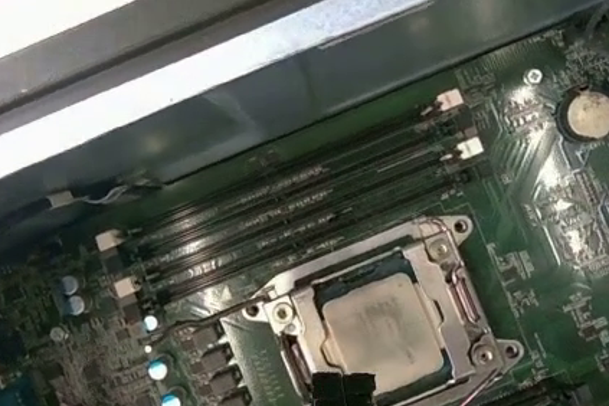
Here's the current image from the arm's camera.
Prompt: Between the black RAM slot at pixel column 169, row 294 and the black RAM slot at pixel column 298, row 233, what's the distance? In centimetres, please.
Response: 6.0 cm

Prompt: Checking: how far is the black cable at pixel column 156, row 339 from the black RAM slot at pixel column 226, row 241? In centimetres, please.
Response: 5.2 cm

